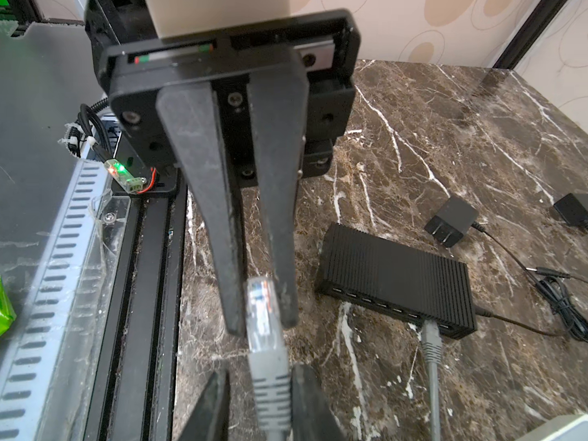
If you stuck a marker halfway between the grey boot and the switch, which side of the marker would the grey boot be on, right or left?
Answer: left
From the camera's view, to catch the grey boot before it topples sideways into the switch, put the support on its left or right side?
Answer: right
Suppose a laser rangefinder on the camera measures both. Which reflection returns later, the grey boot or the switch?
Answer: the switch
